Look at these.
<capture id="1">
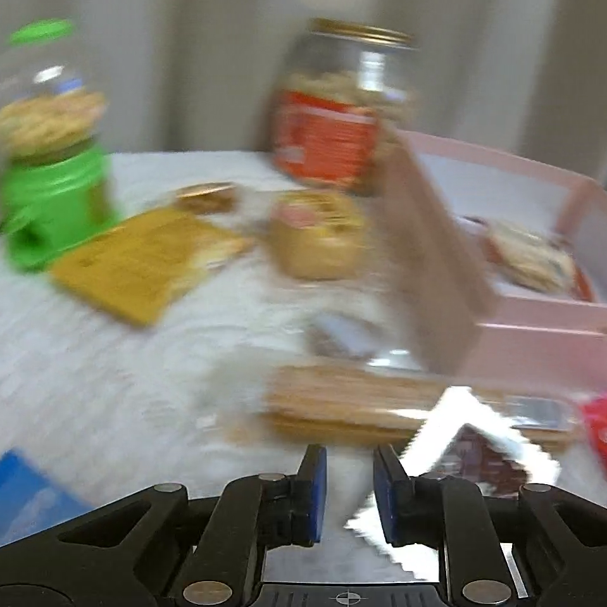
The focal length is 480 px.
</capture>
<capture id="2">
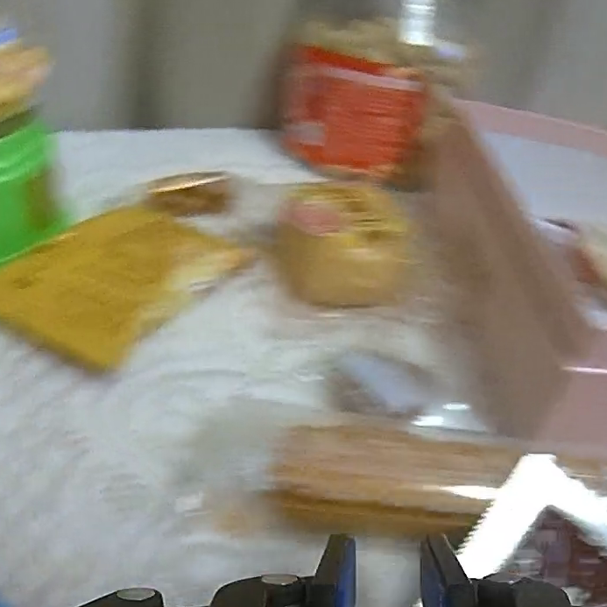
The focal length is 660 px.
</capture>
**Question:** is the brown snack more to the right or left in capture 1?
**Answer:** right

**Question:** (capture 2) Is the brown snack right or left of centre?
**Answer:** right

